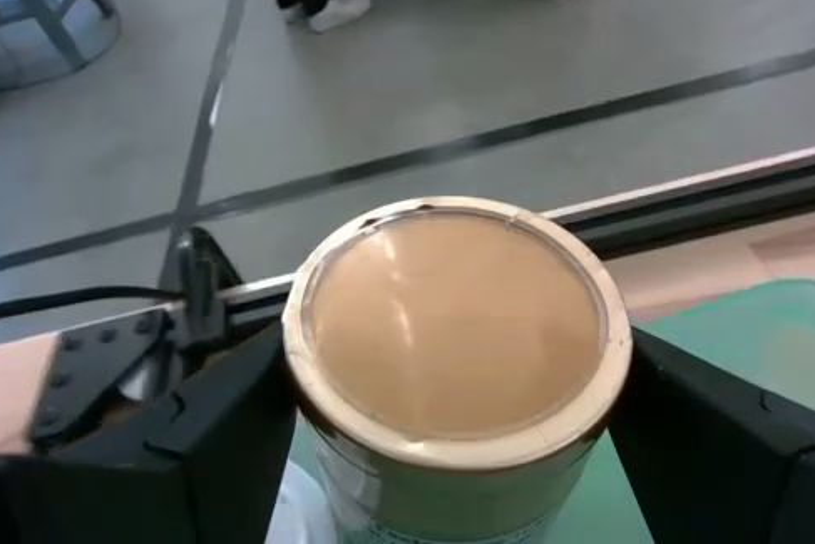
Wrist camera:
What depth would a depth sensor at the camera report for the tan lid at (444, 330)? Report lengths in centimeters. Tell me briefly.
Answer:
9.0 centimeters, roughly.
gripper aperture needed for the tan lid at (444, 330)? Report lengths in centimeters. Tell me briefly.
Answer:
I'd say 5.5 centimeters.
